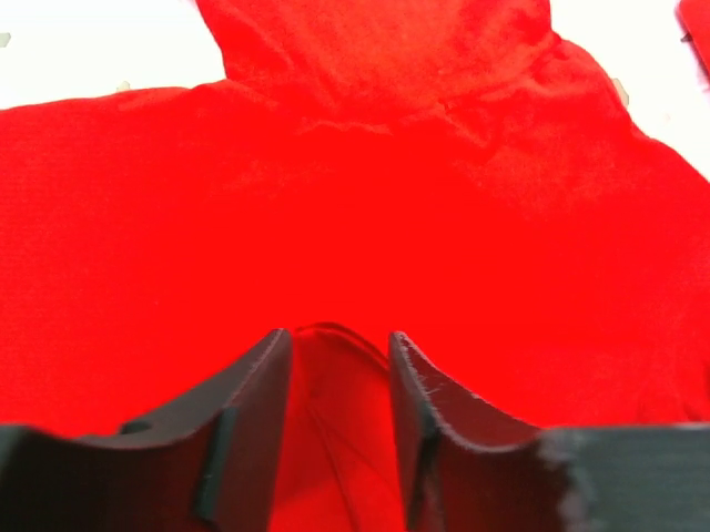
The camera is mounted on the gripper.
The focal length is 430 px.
is the spot at pixel column 300, row 232 further away than 0.35 m from cam
Format: JSON
Answer: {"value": false}
Which is further off, the spot at pixel column 427, row 407 or the spot at pixel column 334, row 504? Format: JSON
Answer: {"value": "spot at pixel column 334, row 504"}
The spot at pixel column 145, row 188 closer than 0.09 m to the lens? Format: JSON
Answer: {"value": false}
So how far away from us is the spot at pixel column 689, row 171 in this picture? Answer in m. Format: JSON
Answer: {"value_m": 0.241}
In this picture, how far from the camera is the spot at pixel column 624, row 495? Answer in m. Format: JSON
Answer: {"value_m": 0.030}
Say whether the spot at pixel column 275, row 405 is located less than 0.24 m from the camera that shot this. Format: JSON
Answer: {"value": true}
If I drew a straight line from the spot at pixel column 624, row 495 to the spot at pixel column 334, row 504, how long would it be? Answer in m. Format: JSON
Answer: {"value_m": 0.166}
